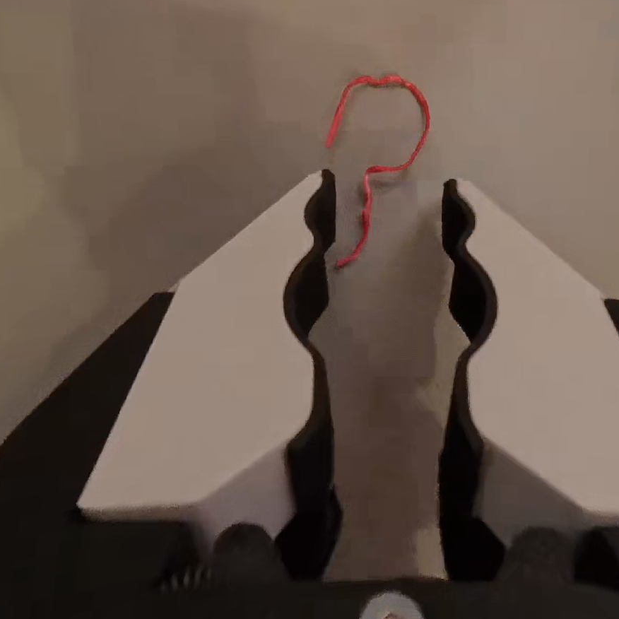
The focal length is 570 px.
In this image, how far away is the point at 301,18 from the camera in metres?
0.157

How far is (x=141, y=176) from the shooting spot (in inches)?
6.27

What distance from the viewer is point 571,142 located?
15.1 cm

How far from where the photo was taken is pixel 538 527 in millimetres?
66

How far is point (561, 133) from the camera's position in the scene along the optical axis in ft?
0.496

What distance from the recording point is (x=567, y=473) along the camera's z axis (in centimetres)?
6.6

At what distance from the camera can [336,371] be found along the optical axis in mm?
155

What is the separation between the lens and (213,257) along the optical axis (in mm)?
105
